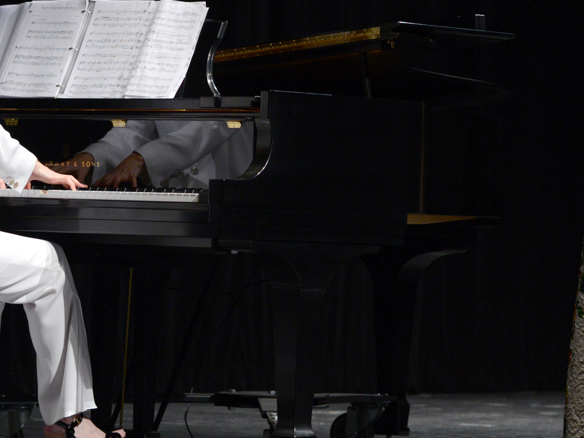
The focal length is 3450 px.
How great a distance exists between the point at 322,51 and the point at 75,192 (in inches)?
41.6

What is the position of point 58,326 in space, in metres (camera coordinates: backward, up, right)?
(-7.99, -0.25, -0.54)

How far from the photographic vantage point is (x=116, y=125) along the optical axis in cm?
845

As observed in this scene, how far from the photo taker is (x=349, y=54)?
869cm

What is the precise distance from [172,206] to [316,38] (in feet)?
3.55

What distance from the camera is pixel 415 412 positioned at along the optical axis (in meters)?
12.5

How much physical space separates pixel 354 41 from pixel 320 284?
78cm

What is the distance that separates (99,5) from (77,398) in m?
1.01

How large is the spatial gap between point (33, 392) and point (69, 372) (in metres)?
4.43

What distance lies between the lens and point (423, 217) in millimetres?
9015

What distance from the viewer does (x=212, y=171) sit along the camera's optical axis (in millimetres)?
8096

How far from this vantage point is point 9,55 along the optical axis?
859 cm

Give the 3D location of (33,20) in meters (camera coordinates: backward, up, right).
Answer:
(-8.62, 0.50, -0.65)

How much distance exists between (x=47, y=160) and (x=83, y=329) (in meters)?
0.84

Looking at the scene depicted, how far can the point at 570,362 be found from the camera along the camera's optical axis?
8427mm

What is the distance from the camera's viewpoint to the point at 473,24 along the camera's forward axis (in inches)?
420

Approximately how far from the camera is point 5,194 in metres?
8.16

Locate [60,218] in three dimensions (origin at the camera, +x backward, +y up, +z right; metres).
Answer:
(-7.97, 0.00, -0.53)
